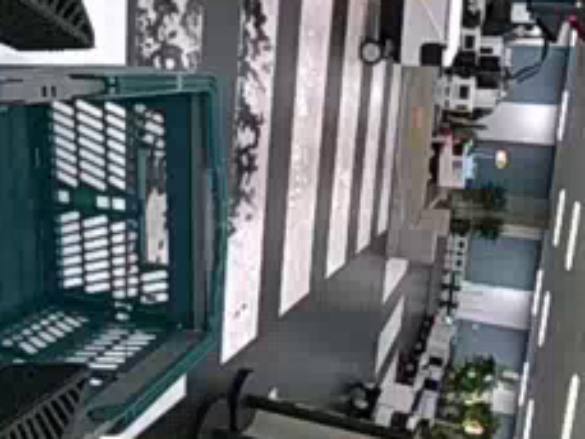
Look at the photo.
**Question:** What depth would a depth sensor at the camera report for the spot at (353, 75) in meters?
**Answer:** Around 4.19 meters

**Question:** Is the spot at (333, 294) farther from the camera than the spot at (402, 414)?
**Answer:** No

**Question:** please estimate depth for the spot at (172, 154)
Answer in meters.
**Answer:** Around 0.39 meters

**Question:** Next: the spot at (397, 343) or the spot at (422, 149), which is closer to the camera?
**Answer:** The spot at (422, 149)

**Question:** camera to the spot at (315, 238) distance pls
Answer in meters.
**Answer:** Around 3.78 meters

